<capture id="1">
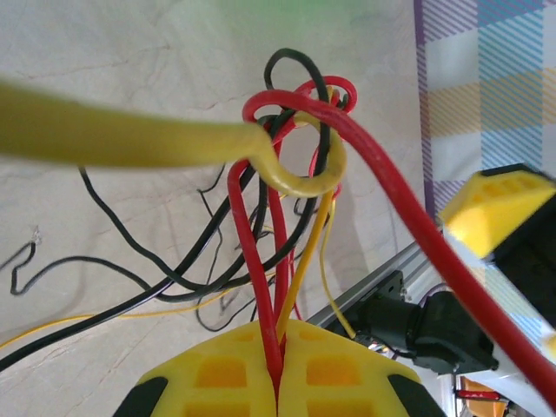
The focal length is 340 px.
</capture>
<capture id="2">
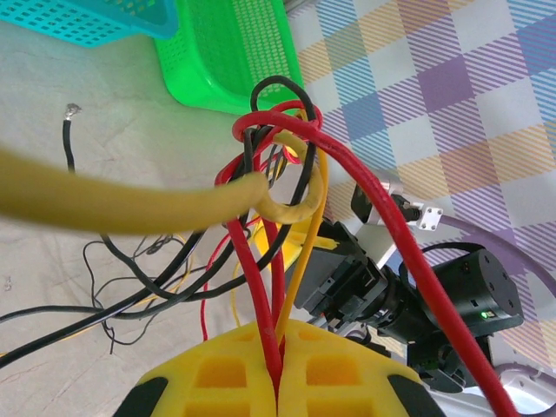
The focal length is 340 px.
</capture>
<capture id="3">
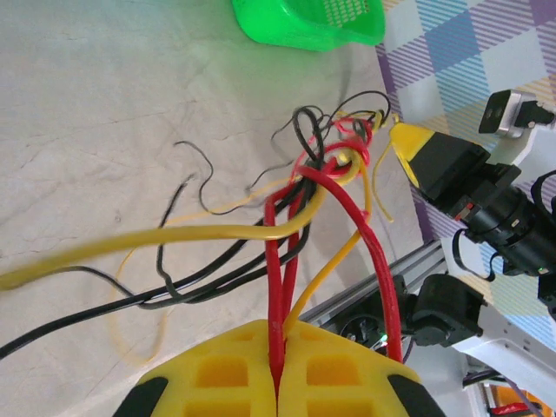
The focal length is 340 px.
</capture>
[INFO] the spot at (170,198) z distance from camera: 0.344 metres
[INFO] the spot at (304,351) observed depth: 0.072 metres
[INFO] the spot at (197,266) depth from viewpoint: 0.351 metres
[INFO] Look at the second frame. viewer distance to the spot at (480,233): 0.666 metres
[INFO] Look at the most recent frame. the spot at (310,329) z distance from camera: 0.083 metres
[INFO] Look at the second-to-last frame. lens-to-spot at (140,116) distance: 0.419 metres
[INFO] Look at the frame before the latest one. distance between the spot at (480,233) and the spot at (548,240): 0.105 metres
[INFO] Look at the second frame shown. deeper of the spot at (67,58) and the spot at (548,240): The spot at (548,240)
